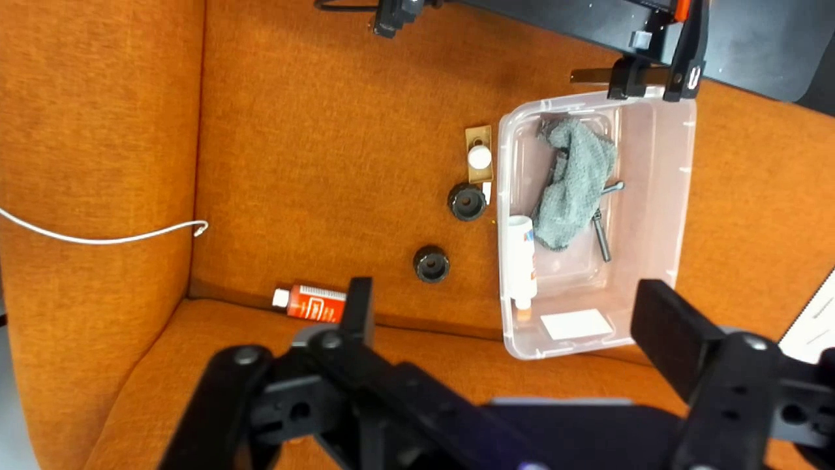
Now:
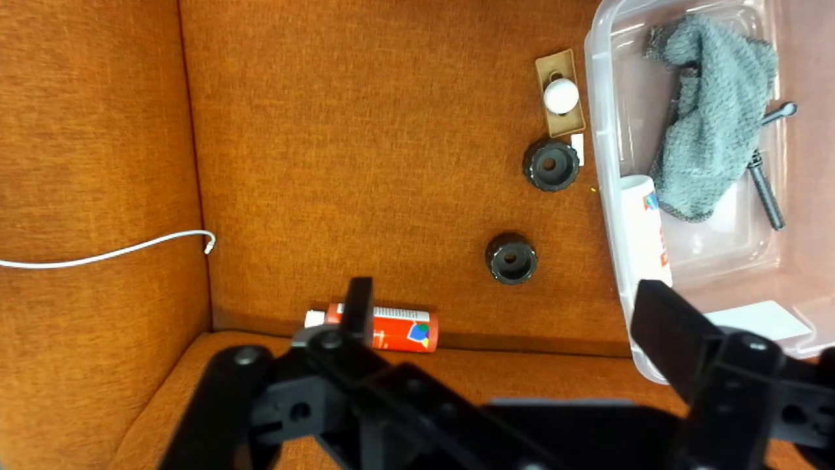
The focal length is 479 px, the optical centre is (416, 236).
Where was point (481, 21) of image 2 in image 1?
[432, 97]
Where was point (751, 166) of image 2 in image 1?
[594, 219]
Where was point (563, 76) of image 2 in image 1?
[483, 142]
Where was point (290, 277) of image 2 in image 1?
[263, 261]
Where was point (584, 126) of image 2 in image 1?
[492, 178]
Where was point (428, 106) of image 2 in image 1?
[387, 149]
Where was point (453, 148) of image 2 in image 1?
[401, 181]
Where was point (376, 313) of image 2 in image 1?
[325, 294]
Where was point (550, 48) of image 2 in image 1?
[476, 122]
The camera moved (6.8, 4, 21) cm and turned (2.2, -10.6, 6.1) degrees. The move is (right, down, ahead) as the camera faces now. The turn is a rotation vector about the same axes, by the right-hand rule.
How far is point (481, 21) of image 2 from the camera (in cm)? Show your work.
Match in image 1: (432, 97)
Lens distortion: small
Without the rotation = (432, 97) rotated by (-2.2, 10.6, -6.1) degrees = (507, 108)
Shift in y = 108 − 21 = 87 px
Pixels from centre = 108 − 236 = -128 px
Depth = (focal length × move down − pixels from centre × move ahead) / shift = (479 × 4 − (-128) × 21) / 87 = (1916 − (-2688)) / 87 = 4604 / 87 = 52.9 cm
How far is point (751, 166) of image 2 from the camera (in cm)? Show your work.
Match in image 1: (594, 219)
Lens distortion: small
Without the rotation = (594, 219) rotated by (-2.2, 10.6, -6.1) degrees = (701, 211)
Shift in x = 701 − 751 = -50 px
Pixels from centre = 701 − 416 = 285 px
Depth = (focal length × move right − pixels from centre × move ahead) / shift = (479 × 6.8 − 285 × 21) / (-50) = (3257.2 − 5985) / (-50) = -2727.8 / (-50) = 54.6 cm
